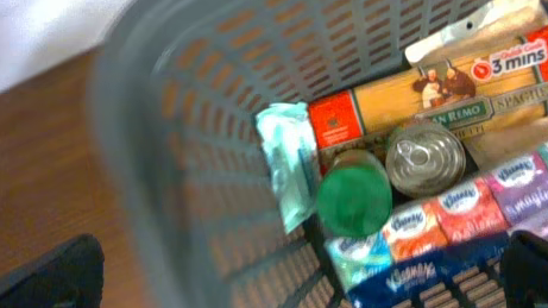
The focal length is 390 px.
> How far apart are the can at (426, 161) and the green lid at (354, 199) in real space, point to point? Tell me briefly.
It's about 8.7 cm.
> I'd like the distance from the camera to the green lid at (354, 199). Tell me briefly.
It's roughly 33.5 cm from the lens.
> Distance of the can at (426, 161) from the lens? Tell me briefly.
Roughly 37.3 cm from the viewpoint.
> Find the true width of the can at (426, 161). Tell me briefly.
7.4 cm or so.
